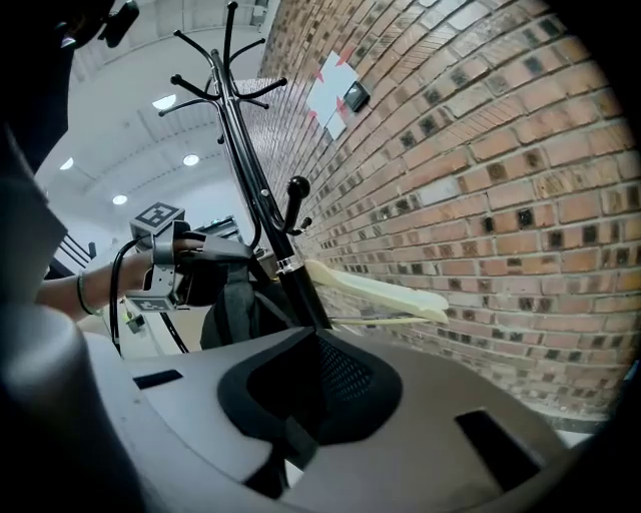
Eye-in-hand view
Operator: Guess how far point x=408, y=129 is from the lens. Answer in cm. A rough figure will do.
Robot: 33 cm
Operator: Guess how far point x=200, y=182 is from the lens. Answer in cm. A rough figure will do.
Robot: 452 cm
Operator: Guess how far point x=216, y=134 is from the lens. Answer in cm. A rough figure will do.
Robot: 380 cm
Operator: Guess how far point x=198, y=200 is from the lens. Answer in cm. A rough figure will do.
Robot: 453 cm
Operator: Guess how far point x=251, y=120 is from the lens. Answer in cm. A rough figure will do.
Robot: 127 cm
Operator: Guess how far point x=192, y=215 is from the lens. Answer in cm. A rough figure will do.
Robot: 445 cm
